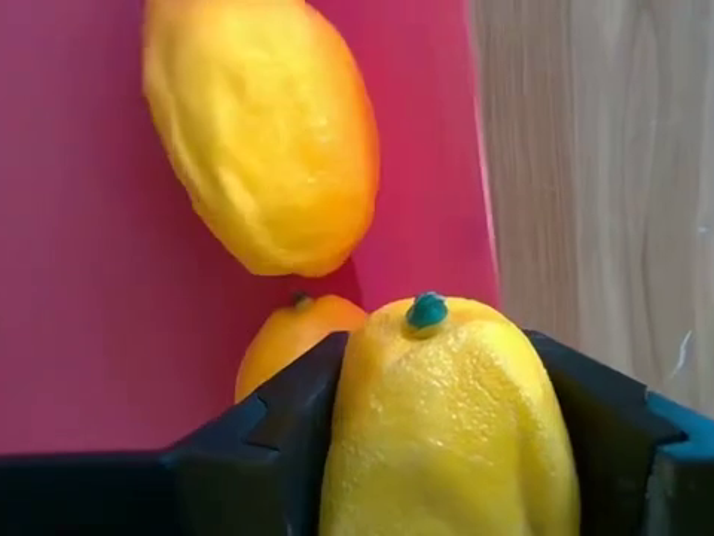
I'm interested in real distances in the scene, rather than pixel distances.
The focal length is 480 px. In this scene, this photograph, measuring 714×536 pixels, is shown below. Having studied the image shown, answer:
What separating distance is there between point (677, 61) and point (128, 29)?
155 millimetres

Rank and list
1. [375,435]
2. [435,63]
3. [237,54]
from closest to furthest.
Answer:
[375,435]
[237,54]
[435,63]

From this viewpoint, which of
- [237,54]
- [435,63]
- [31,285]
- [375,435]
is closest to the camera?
[375,435]

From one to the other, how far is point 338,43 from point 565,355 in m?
0.084

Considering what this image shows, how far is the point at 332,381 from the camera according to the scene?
8.0cm

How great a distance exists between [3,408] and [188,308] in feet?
0.280

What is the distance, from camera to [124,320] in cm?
17.1

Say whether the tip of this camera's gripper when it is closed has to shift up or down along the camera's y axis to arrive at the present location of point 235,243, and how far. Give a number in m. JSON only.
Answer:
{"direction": "up", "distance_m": 0.024}

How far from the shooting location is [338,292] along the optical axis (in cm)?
15.6

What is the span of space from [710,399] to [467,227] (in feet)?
0.341

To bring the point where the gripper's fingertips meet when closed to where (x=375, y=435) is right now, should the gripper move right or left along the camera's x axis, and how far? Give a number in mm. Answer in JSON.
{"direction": "left", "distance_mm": 17}

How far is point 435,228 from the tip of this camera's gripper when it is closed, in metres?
0.050

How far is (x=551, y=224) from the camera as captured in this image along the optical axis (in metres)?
0.143

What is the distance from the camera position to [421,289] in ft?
0.501

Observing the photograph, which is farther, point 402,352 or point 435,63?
point 435,63

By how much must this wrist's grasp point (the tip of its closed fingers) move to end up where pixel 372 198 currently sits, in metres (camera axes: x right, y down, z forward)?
(-0.016, -0.036, 0.010)

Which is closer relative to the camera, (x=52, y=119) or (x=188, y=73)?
(x=188, y=73)

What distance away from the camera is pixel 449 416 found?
67 mm

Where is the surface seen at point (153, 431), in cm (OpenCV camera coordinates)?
(-7.4, 6.0, 18.2)

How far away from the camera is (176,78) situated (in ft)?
0.332

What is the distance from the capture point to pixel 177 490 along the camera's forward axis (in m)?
0.035

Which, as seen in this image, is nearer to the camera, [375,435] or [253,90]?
[375,435]

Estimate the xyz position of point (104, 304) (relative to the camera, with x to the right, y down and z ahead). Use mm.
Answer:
(-85, 12, 170)

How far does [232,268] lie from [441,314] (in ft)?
0.327

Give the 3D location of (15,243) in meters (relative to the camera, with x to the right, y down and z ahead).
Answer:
(-0.112, -0.008, 0.167)

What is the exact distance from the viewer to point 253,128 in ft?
0.331
